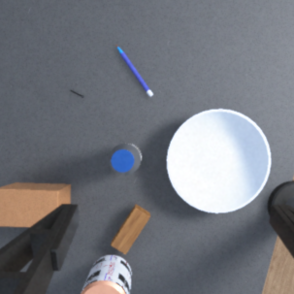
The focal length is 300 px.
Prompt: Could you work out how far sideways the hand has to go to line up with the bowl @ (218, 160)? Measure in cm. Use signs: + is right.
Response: 11.4

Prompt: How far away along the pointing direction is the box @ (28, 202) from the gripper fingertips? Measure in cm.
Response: 30.4

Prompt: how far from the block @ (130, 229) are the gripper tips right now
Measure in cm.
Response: 40.4

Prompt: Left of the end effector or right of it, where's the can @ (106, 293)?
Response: left

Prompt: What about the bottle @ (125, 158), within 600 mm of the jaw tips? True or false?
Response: true

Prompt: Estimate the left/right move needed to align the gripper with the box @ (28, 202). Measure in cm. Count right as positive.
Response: -19.5

